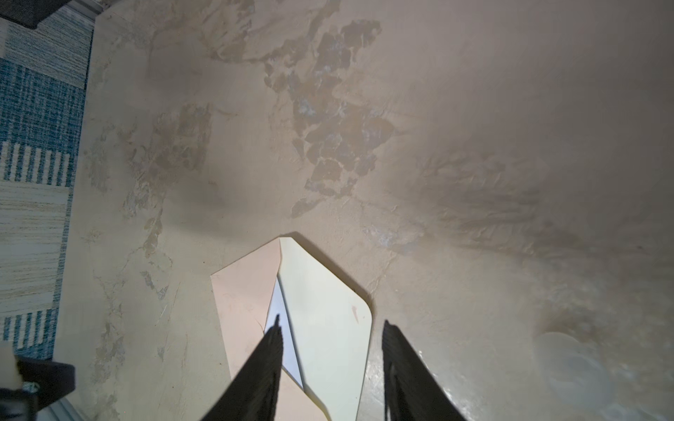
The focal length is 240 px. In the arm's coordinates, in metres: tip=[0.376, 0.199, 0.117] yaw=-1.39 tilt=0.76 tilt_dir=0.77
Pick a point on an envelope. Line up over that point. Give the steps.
Envelope: pixel (328, 313)
Where the gripper would land: (391, 296)
Error right in the picture: about -0.054 m
Error up in the picture: about -0.018 m
Picture right, in the arm's axes = (cos(yaw), sin(yaw)) = (cos(-1.39), sin(-1.39)) = (0.180, -0.984)
Picture up, in the arm's axes = (-sin(yaw), cos(yaw)) = (0.984, 0.180)
Move = error right * picture right + error up * picture up = -0.054 * (0.180, -0.984) + (-0.018) * (0.984, 0.180) = (-0.027, 0.050) m
Goal = tip + move = (0.376, 0.199) + (-0.027, 0.050) = (0.349, 0.249) m
Distance to move = sqrt((-0.027)^2 + 0.050^2) = 0.057 m
Lined up already (within 0.02 m)? 0.057 >= 0.02, so no
